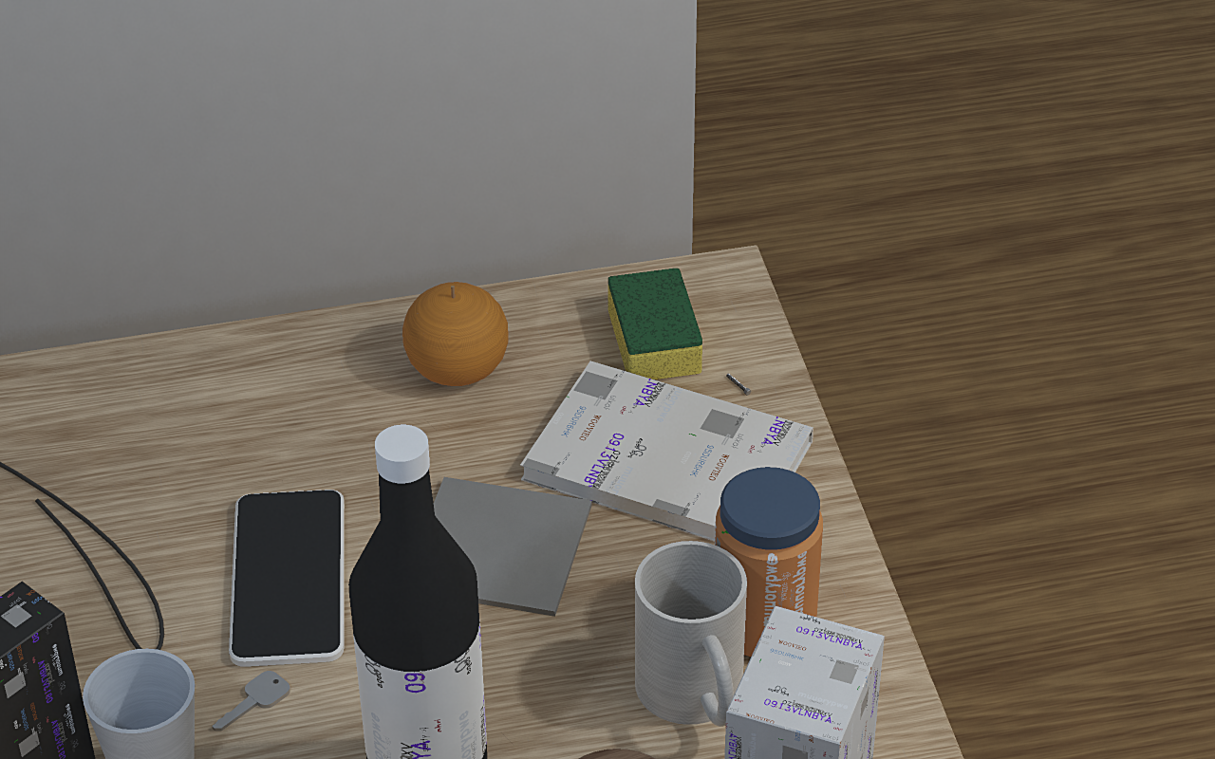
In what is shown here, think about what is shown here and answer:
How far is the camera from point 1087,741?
2.535m

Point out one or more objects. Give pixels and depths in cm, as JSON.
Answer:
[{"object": "book", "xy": [656, 448], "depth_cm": 191.2}, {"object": "bottle", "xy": [416, 620], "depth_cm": 155.5}]

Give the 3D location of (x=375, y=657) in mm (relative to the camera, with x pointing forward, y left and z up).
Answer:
(1584, 137, -164)

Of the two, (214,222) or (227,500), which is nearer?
(227,500)

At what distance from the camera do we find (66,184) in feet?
7.308

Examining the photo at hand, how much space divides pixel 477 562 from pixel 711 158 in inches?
55.79

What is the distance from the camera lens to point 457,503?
1.888 metres

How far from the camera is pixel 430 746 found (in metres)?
1.629

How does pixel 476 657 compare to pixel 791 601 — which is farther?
pixel 791 601

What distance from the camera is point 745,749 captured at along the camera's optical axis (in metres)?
1.559

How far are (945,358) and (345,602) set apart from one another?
124.6 cm

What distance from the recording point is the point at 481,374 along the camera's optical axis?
1.958 m

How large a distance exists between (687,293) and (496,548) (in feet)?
0.898

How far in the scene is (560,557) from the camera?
1.849 m

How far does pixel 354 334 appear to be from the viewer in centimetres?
202.7

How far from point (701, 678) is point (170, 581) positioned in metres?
0.385

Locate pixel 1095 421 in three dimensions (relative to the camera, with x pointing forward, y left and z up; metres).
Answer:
(2.855, -0.519, -0.045)

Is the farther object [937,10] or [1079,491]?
[937,10]
